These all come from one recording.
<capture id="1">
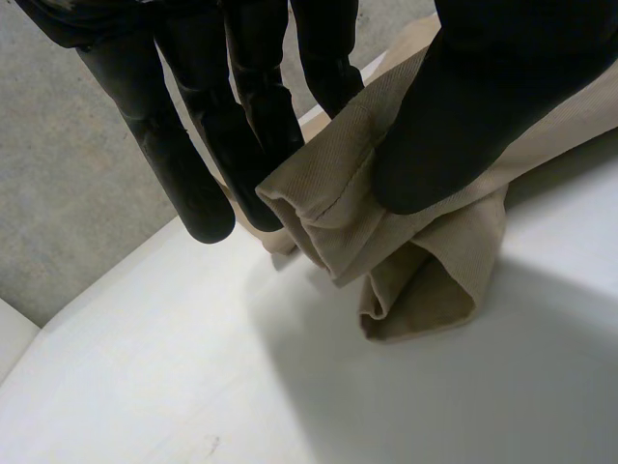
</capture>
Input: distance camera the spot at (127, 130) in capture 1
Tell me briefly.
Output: About 0.61 metres.
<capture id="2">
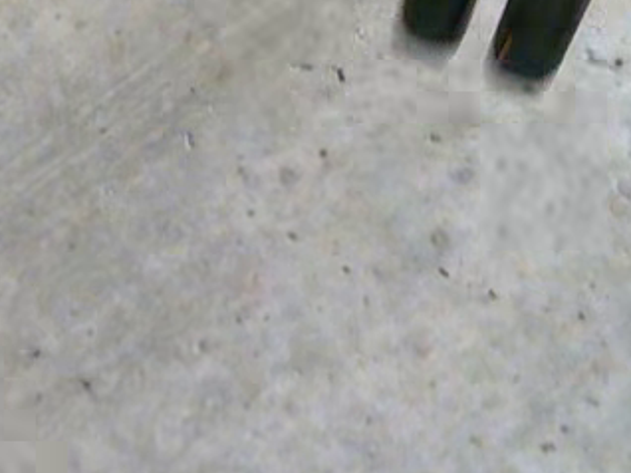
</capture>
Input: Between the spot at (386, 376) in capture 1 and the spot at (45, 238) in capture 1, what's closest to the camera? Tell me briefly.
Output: the spot at (386, 376) in capture 1
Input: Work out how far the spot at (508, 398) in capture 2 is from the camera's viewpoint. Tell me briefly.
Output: Maybe 0.50 metres.
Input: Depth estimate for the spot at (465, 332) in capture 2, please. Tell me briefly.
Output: The spot at (465, 332) in capture 2 sits about 0.51 metres away.
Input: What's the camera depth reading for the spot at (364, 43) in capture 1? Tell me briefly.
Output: Maybe 0.70 metres.
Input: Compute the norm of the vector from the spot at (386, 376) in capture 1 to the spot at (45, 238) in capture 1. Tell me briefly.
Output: My estimate is 0.66 metres.
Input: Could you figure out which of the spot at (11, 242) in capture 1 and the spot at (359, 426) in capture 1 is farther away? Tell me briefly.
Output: It's the spot at (11, 242) in capture 1.
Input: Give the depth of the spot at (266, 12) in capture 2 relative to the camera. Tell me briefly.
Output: I'd say 0.54 metres.
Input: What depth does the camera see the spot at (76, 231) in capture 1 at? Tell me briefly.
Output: Roughly 0.62 metres from the viewpoint.
